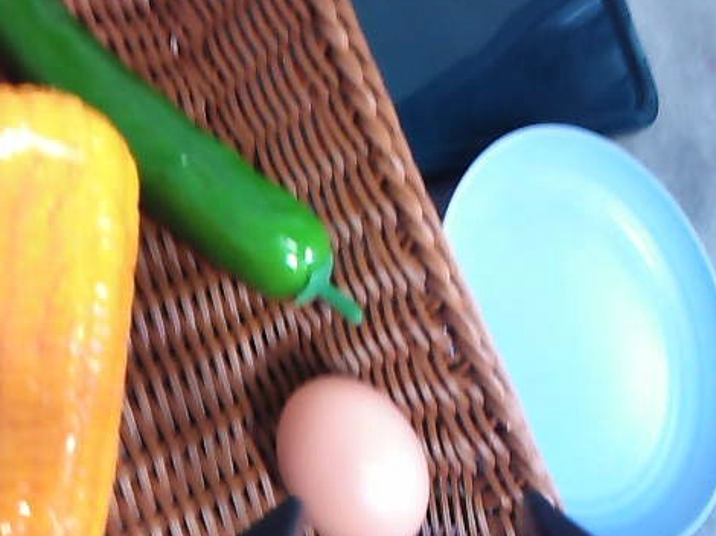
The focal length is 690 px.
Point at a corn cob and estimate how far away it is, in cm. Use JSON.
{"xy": [23, 364], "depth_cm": 15.9}
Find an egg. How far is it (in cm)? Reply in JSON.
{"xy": [354, 465], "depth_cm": 21.0}
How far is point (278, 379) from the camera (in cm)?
24.5
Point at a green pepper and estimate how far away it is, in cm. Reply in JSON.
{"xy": [174, 172], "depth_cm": 20.8}
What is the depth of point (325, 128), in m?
0.230
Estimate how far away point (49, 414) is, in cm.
16.0
